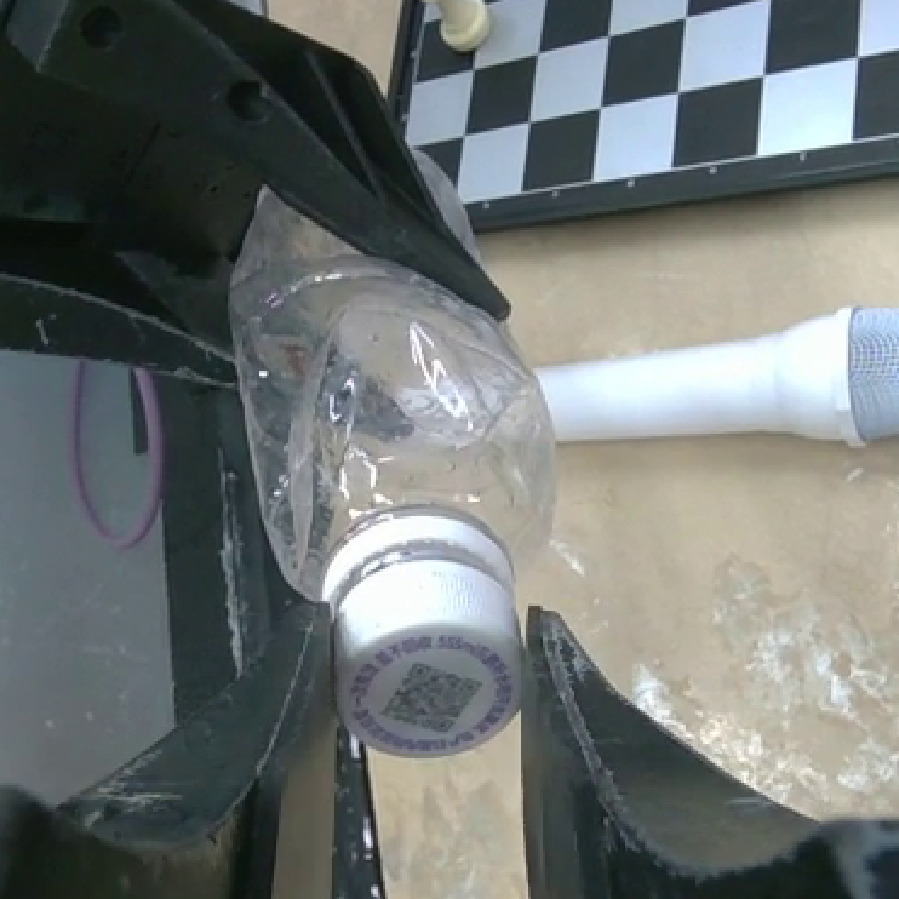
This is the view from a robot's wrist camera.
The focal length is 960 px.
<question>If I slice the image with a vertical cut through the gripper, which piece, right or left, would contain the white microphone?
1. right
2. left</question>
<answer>1.</answer>
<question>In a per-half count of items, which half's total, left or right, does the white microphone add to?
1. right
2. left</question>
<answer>1.</answer>
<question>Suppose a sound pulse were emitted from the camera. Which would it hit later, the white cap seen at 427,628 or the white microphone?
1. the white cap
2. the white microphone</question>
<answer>2.</answer>
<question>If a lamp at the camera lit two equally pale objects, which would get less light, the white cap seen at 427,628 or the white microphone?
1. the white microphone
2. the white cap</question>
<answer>1.</answer>
